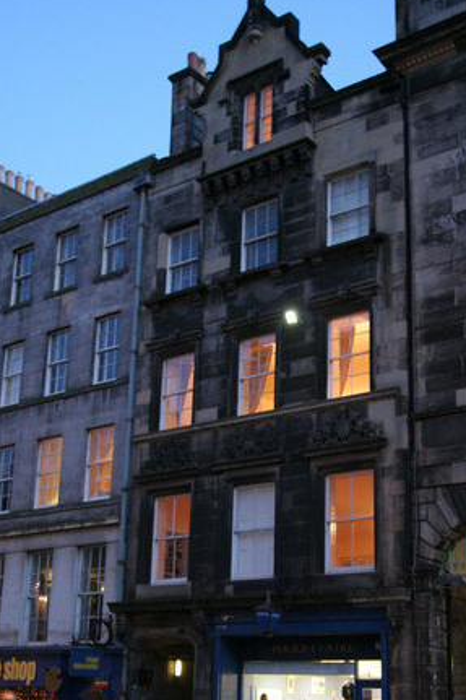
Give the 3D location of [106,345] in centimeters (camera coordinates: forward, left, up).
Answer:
(2758, 367, 11)

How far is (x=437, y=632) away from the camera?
722 inches

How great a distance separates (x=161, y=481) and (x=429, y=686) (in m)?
9.00

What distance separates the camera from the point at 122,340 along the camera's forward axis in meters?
27.0

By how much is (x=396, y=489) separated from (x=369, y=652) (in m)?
3.48

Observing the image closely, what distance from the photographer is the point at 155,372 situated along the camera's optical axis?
25528 millimetres

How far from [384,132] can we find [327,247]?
2.99 meters

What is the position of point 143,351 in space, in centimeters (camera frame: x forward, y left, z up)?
(2593, 244, -7)

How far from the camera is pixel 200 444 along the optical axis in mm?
23454

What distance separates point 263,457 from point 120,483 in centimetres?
508

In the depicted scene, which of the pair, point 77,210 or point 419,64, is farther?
point 77,210

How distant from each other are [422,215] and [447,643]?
9231mm

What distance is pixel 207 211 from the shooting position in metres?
25.8

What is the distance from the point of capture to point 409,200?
21.2 meters

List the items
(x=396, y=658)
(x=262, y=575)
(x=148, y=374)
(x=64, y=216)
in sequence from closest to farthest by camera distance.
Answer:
1. (x=396, y=658)
2. (x=262, y=575)
3. (x=148, y=374)
4. (x=64, y=216)

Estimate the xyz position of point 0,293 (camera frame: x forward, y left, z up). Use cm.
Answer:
(3136, 757, 181)

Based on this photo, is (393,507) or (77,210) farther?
(77,210)

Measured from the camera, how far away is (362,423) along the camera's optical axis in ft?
66.6

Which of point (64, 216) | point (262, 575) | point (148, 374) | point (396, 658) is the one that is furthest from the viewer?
point (64, 216)

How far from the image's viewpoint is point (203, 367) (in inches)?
949

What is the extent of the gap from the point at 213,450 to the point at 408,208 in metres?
7.39

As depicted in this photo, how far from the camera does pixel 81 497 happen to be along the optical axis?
26.2m

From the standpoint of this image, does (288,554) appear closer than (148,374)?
Yes
